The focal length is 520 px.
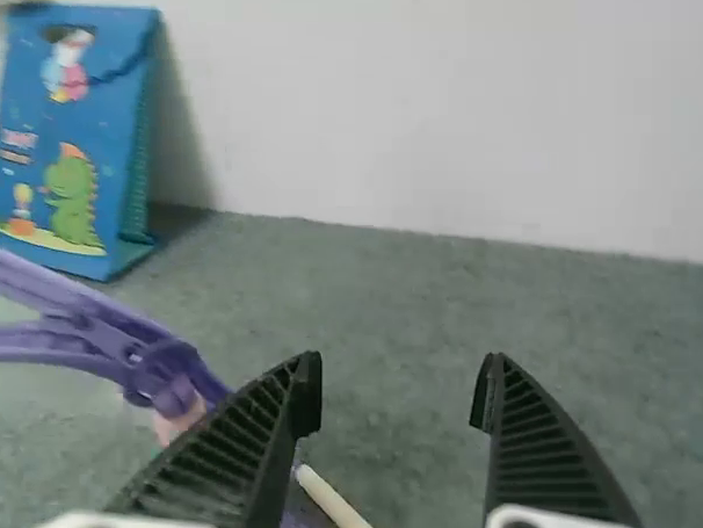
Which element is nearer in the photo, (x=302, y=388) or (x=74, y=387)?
(x=302, y=388)

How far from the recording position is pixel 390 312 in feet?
1.418

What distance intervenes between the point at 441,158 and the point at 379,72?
0.091 m

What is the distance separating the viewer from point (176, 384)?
165 mm

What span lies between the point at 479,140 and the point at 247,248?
0.831 feet

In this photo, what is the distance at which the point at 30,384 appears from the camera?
42.4 cm

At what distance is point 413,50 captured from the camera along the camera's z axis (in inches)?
16.69

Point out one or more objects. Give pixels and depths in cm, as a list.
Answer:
- blue bag (70, 136): 53.3 cm

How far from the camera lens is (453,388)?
0.361 metres

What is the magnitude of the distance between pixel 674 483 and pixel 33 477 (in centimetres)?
39.6

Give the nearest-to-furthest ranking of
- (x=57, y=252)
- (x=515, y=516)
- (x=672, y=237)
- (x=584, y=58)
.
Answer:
(x=515, y=516) < (x=584, y=58) < (x=672, y=237) < (x=57, y=252)

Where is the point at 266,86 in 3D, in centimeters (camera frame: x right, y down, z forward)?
(-8.1, -16.8, 49.9)

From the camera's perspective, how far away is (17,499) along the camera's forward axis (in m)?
0.339

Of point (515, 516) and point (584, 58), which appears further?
point (584, 58)

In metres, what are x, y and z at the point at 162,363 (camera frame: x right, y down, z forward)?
(-0.058, 0.031, 0.162)

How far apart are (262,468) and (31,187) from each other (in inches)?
22.59

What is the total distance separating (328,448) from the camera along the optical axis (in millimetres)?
337

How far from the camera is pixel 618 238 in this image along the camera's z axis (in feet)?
1.467
